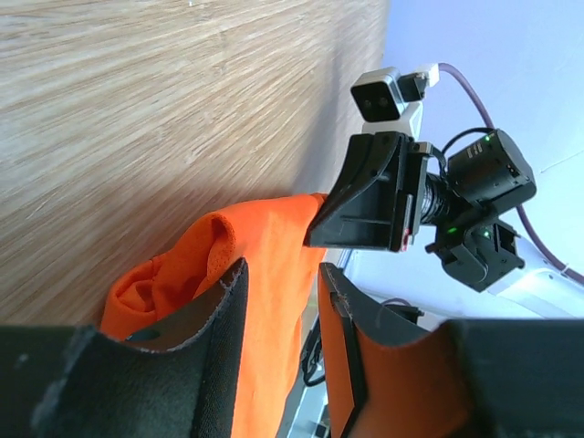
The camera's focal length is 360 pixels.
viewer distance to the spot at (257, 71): 187 millimeters
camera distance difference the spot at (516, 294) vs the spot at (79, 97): 293 millimeters
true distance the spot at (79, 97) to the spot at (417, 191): 260 millimeters
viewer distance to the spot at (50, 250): 97 millimeters
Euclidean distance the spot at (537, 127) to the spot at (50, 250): 692 millimeters
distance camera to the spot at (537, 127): 581 millimeters
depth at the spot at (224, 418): 93 millimeters
